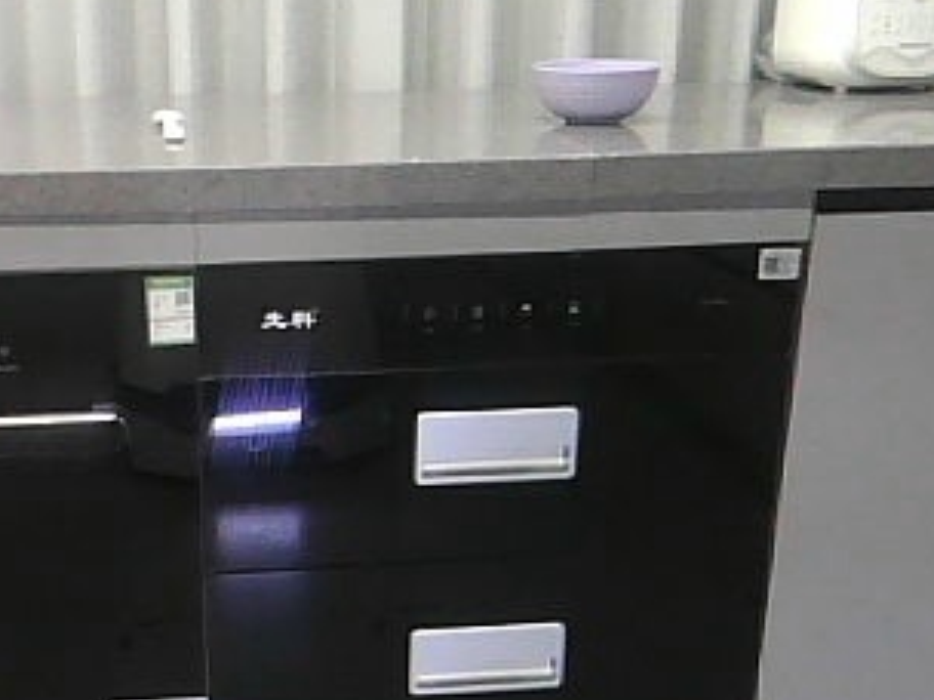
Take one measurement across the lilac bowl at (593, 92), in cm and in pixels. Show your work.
Physical size ≈ 11.5 cm
Edge pixels: (539, 92), (652, 92)
Apparent size = 652 − 539 = 113 px
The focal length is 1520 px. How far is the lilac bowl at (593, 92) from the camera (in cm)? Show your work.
Depth = focal length × physical size / apparent size = 1520 × 11.5 / 113 = 154.7 cm
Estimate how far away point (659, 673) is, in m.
1.631
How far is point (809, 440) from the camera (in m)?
1.539
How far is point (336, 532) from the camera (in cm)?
152.5
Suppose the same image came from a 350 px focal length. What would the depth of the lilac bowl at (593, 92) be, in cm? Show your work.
Depth = focal length × physical size / apparent size = 350 × 11.5 / 113 = 35.6 cm
